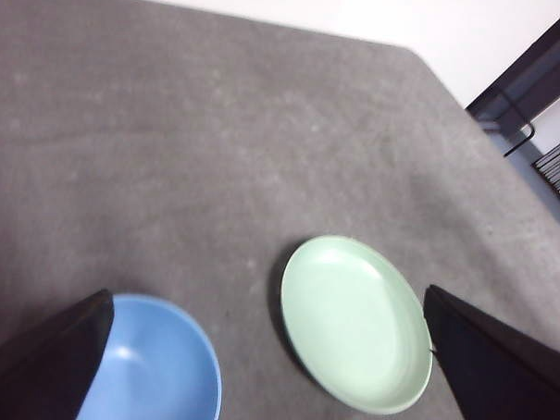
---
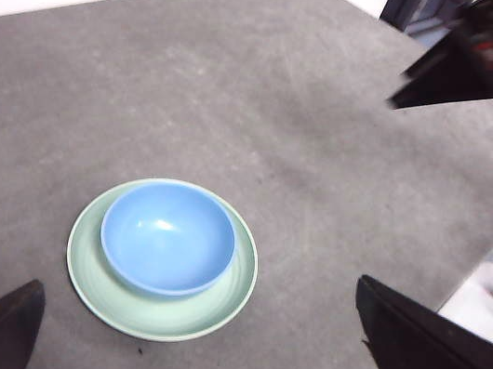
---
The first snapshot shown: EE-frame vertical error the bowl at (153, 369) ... Down 7 inches.
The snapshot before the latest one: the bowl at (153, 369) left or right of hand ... Left.
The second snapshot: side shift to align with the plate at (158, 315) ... Left 2 inches.
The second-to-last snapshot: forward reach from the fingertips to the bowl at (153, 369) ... 7 inches.
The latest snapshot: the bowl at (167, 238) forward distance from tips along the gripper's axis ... 13 inches.
